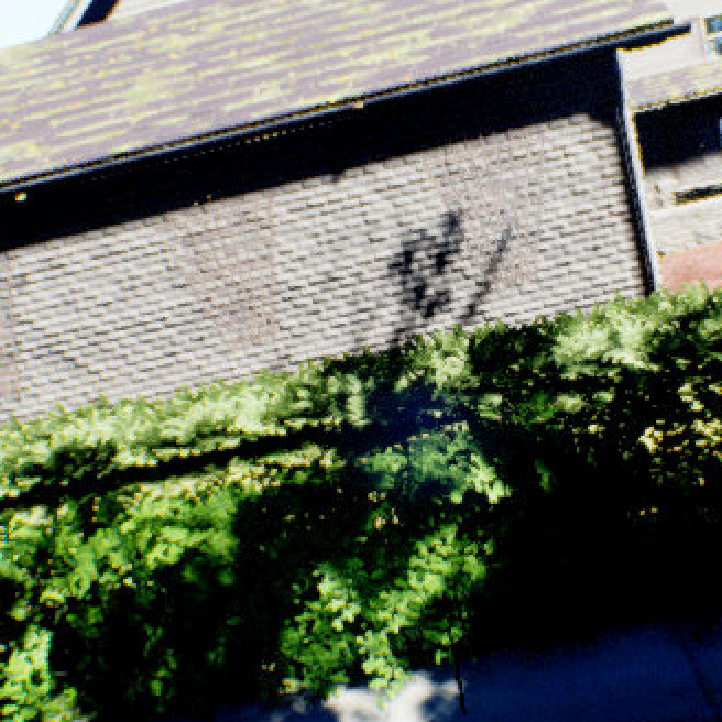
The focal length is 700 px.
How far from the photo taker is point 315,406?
27.8 feet

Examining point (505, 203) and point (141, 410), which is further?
point (141, 410)

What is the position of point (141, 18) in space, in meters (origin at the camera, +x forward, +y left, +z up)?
(10.99, 3.25, 5.23)

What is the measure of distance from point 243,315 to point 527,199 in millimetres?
3845

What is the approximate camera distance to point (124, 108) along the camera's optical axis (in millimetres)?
9378

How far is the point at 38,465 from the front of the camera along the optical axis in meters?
9.48

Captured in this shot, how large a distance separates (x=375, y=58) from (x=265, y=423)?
4639 mm

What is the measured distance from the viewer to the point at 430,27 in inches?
338

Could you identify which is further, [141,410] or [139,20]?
[139,20]

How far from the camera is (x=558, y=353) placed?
7.80 m

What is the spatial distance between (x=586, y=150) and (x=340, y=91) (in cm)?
302

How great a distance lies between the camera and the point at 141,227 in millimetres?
9179

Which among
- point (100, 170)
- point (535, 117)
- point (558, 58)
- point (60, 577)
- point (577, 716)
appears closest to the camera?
point (577, 716)

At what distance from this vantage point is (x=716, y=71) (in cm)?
2219

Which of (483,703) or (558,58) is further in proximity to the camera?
(558,58)

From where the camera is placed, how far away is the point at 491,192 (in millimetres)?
8317

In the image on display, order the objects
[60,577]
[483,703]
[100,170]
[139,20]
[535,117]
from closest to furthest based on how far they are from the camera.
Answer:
[483,703], [60,577], [535,117], [100,170], [139,20]

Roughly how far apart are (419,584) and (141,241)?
590cm

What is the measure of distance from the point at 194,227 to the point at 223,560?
4.83 meters

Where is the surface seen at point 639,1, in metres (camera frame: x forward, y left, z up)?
(7.66, -3.28, 4.28)

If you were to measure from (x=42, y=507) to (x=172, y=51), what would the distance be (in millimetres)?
6193

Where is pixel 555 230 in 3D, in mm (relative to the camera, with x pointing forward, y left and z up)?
(8321, -2408, 1630)

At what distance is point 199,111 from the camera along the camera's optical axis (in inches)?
348
